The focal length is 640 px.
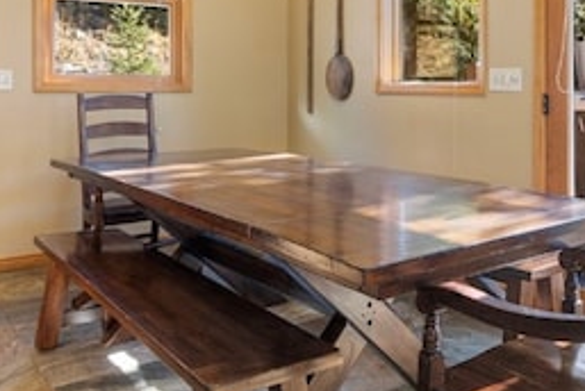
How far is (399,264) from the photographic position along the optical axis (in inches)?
47.3

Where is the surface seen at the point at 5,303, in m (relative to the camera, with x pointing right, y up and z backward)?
(-1.43, -0.52, -3.71)

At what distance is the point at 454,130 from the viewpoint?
3.52 metres

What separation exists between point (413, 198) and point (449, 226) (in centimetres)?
40

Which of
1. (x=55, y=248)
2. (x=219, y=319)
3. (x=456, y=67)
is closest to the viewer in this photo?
(x=219, y=319)

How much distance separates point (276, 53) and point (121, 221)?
2.01m

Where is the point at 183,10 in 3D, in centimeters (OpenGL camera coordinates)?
(-75, 134, -462)

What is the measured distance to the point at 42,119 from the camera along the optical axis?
430 centimetres

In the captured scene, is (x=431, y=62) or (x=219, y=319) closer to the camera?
(x=219, y=319)

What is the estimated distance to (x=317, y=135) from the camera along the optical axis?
15.7ft

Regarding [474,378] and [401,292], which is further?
[474,378]

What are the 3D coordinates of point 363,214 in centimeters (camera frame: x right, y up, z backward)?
(19, -4, -166)

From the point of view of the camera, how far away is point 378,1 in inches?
159

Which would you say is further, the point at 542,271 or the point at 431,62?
the point at 431,62

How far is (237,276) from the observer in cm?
244

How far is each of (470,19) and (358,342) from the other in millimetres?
2349

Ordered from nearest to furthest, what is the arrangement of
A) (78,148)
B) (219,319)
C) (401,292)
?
(401,292) < (219,319) < (78,148)

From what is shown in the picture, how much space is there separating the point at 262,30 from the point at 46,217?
77.2 inches

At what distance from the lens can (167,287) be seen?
7.34ft

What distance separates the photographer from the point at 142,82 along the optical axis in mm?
4576

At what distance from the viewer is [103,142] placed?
441 cm

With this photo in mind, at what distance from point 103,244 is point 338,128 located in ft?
7.00

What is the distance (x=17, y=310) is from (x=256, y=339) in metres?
2.22
